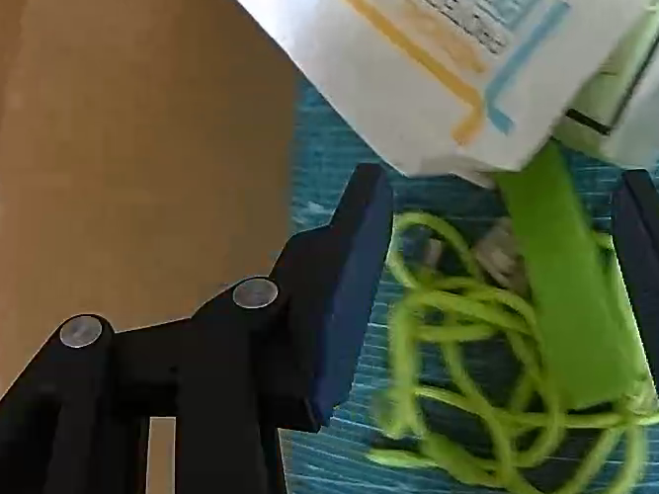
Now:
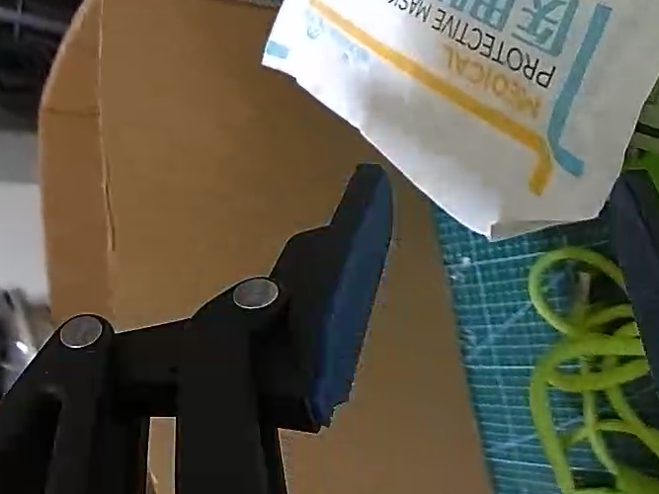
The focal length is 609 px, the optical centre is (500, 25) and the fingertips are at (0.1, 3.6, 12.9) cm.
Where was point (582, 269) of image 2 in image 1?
[433, 237]
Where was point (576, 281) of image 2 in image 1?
[425, 246]
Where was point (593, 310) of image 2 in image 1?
[440, 276]
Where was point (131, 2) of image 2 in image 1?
out of view
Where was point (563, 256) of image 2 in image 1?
[416, 221]
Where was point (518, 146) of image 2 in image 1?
[453, 97]
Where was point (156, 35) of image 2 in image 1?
out of view
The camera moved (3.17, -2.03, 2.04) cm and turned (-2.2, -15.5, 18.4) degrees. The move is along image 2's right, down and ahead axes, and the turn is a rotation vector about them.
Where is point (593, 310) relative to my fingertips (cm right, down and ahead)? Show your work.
Same point in image 1: (440, 276)
Lens distortion: too large to triangulate
Estimated depth ≈ 20.0 cm
Right of the camera ≈ 3.3 cm
Down from the camera ≈ 10.3 cm
From the fingertips = (right, down, depth) - fingertips = (3.3, 10.3, 20.0) - (0.1, 3.6, 12.9) = (3.2, 6.7, 7.1) cm
Between the fingers? no
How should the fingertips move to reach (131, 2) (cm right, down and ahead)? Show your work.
Same point in image 1: out of view, so can't triangulate
Estimated depth ≈ 18.2 cm
Right of the camera ≈ -12.7 cm
Down from the camera ≈ -0.8 cm
From the fingertips = (right, down, depth) - fingertips = (-12.7, -0.8, 18.2) - (0.1, 3.6, 12.9) = (-12.8, -4.4, 5.3) cm
Between the fingers? no
